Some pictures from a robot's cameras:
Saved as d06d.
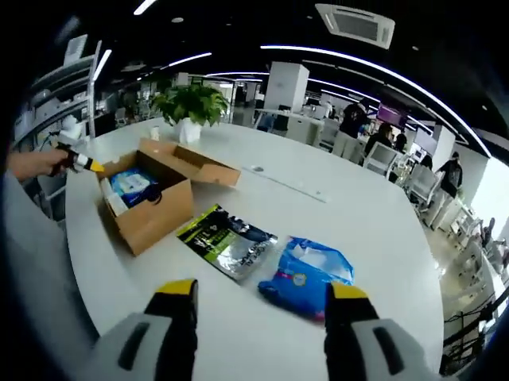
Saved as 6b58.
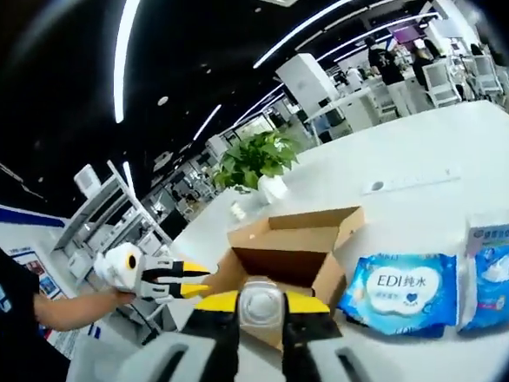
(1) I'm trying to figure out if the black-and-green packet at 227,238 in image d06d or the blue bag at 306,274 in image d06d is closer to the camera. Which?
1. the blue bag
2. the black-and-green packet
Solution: 1
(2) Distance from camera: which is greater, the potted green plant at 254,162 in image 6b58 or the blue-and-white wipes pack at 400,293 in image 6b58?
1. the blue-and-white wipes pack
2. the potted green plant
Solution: 2
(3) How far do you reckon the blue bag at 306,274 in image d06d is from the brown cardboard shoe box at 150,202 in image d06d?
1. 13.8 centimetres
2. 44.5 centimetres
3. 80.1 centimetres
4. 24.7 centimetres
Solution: 4
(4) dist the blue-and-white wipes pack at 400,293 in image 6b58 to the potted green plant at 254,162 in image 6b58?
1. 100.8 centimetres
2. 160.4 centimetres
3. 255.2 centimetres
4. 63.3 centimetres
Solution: 4
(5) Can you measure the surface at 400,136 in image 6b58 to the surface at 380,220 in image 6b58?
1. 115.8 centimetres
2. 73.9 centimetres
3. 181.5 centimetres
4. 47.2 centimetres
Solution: 4
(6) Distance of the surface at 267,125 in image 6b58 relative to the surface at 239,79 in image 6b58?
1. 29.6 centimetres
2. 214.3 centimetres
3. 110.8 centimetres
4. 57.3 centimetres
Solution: 2
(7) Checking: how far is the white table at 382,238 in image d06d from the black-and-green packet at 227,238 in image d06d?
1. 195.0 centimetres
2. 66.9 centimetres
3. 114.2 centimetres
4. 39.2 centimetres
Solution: 4
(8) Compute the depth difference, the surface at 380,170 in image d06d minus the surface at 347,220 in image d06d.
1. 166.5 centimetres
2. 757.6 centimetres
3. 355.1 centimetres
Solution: 1
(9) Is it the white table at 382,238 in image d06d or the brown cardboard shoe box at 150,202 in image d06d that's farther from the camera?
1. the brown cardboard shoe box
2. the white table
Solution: 2
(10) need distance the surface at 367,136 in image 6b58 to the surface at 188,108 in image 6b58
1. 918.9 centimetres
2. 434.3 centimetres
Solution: 2
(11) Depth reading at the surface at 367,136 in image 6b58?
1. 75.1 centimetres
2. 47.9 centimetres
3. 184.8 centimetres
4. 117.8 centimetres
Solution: 1
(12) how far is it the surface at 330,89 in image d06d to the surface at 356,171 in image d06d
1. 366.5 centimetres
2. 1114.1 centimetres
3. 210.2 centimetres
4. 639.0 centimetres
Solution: 4
